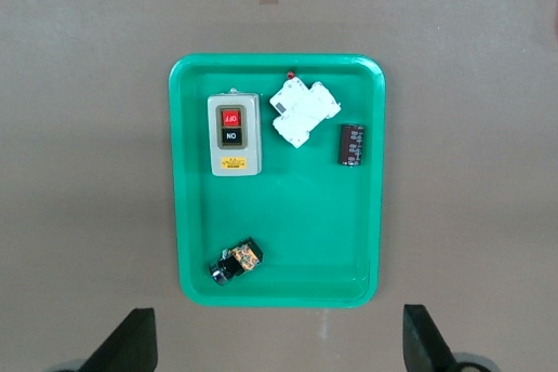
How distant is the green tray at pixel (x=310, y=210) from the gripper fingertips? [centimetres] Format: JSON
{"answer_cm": 39.9}

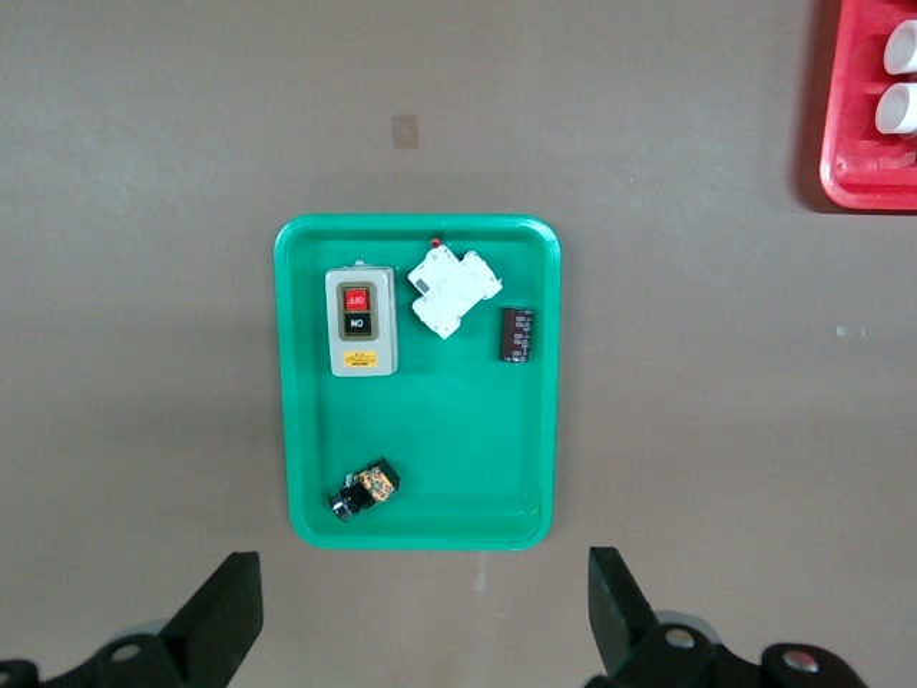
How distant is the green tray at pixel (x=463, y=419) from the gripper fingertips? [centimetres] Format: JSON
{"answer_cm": 39.9}

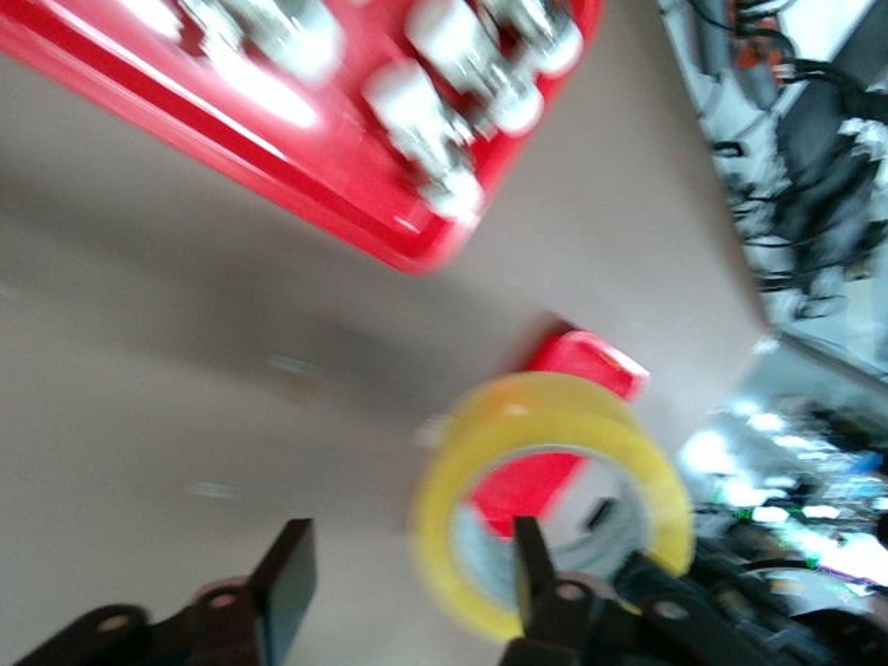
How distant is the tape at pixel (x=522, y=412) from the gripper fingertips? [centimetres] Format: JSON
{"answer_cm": 9.9}

